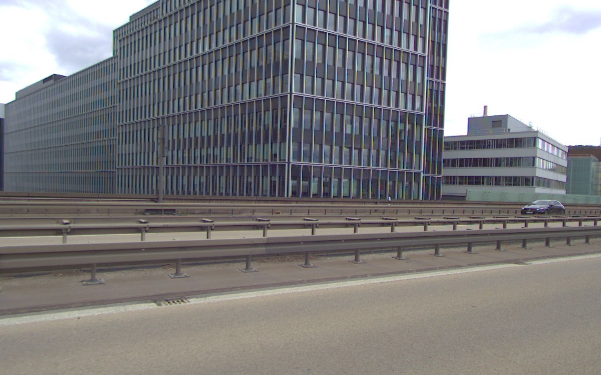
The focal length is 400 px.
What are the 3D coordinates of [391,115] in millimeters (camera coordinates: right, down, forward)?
(13174, -10036, 59852)

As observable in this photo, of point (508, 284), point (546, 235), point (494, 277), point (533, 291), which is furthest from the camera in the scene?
point (546, 235)

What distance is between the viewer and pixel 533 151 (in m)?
81.7

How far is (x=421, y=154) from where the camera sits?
207 feet

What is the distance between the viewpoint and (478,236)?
35.5 ft

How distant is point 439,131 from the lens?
255ft

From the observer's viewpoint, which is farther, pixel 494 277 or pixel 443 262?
pixel 443 262

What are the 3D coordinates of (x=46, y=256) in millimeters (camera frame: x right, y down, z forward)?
(-3516, 915, 5330)

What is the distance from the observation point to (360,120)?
5700 cm

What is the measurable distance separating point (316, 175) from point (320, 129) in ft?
18.9

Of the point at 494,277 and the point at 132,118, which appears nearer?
the point at 494,277

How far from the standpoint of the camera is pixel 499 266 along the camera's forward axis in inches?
361

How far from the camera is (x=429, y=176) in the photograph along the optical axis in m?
76.9

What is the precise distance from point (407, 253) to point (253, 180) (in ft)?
152

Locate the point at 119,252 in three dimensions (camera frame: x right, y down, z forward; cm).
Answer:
(-271, 94, 586)

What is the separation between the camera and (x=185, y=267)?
7.12 metres

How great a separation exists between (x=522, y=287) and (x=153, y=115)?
238 ft

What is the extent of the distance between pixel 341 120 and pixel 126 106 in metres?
46.7

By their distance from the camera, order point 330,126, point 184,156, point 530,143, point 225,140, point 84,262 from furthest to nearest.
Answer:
point 530,143 → point 184,156 → point 225,140 → point 330,126 → point 84,262

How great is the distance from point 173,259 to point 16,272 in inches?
96.1

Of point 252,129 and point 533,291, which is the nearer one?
point 533,291

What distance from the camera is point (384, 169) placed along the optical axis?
5950 cm

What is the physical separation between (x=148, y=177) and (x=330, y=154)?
121ft
